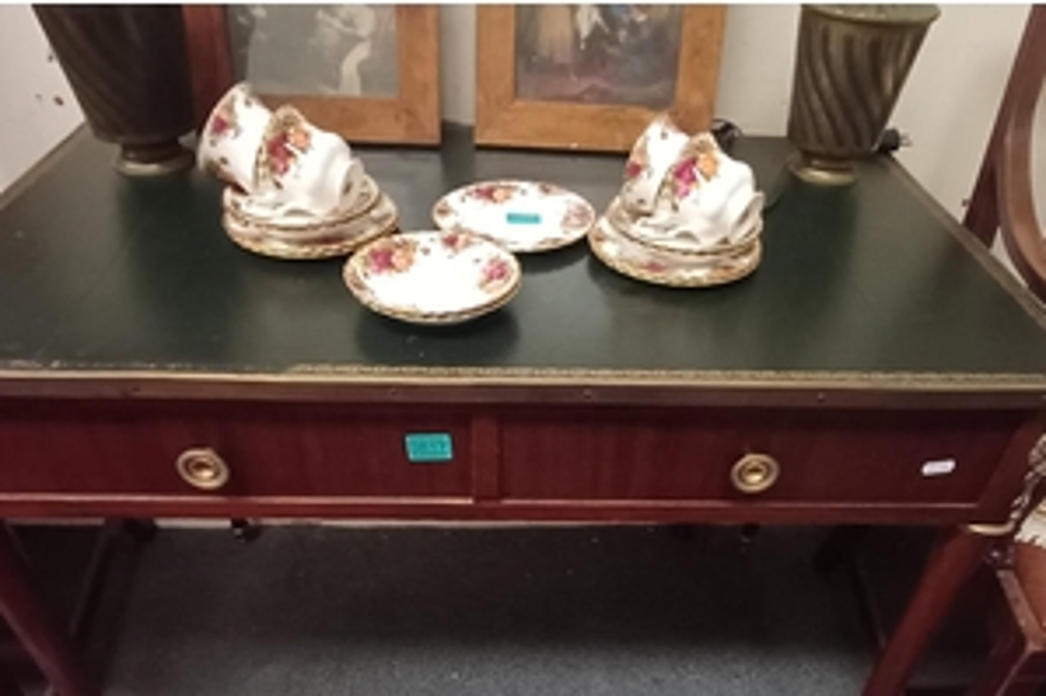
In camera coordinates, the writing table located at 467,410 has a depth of 83.1 cm.
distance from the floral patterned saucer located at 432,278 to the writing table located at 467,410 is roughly 14.3 cm
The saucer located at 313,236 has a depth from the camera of 92.4 cm.
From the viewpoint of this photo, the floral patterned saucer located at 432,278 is 89.7 cm away.
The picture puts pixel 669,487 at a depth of 89.0 cm.
